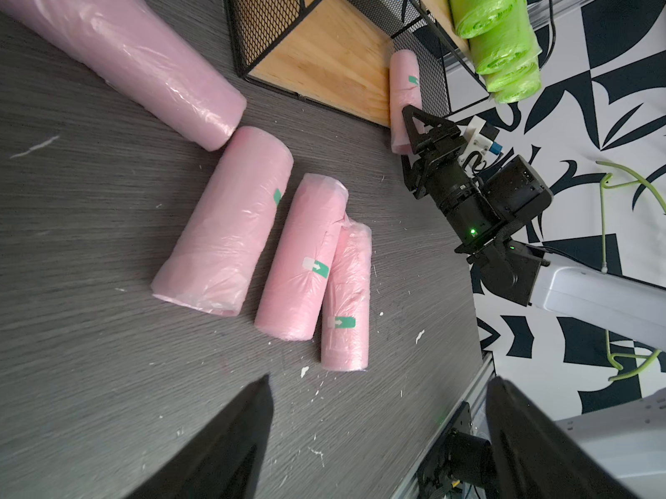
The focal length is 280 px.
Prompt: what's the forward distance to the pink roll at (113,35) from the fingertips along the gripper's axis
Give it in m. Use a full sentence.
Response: To be level with the pink roll at (113,35), the gripper must still advance 0.125 meters.

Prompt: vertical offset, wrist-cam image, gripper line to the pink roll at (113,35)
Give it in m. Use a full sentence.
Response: In the gripper frame, the vertical correction needed to align with the pink roll at (113,35) is 0.113 meters up.

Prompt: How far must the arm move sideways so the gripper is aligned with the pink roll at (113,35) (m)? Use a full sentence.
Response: Taken left-right from the claw, the pink roll at (113,35) is located 0.146 meters left.

